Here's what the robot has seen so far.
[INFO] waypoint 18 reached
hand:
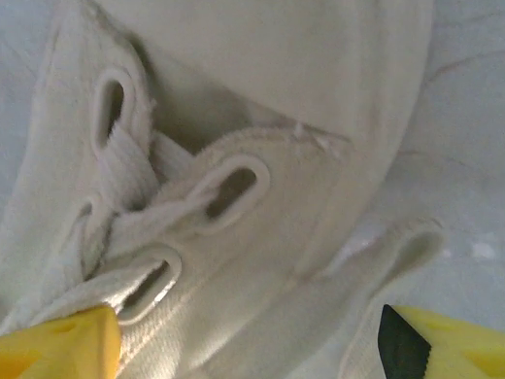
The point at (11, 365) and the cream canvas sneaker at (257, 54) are 10.0cm apart.
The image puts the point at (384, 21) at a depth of 10.6cm.
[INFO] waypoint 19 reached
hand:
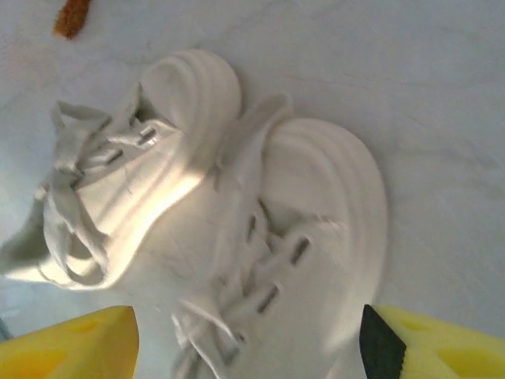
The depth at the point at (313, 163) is 21.1cm.
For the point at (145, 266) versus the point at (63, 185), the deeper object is the point at (145, 266).
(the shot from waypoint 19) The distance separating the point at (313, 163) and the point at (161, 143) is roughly 12.0cm.
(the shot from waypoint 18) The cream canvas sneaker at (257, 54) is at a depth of 11.7cm.
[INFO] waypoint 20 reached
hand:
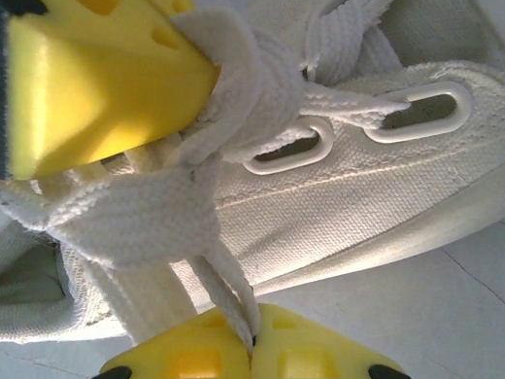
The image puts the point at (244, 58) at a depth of 6.7cm.
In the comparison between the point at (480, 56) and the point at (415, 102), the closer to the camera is the point at (415, 102).
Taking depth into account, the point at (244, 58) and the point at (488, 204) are 7.7cm apart.
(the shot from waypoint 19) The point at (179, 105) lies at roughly 26.8cm from the camera.
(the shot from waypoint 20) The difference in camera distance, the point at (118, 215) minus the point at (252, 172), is -3.7cm.
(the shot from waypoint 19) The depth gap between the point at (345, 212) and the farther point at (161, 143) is 7.0cm.
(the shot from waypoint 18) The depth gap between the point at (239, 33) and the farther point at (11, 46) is 3.0cm.
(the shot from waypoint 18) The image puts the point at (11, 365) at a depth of 7.2cm.
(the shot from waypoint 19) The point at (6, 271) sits 30.5cm from the camera.
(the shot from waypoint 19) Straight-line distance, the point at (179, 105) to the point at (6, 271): 19.9cm.
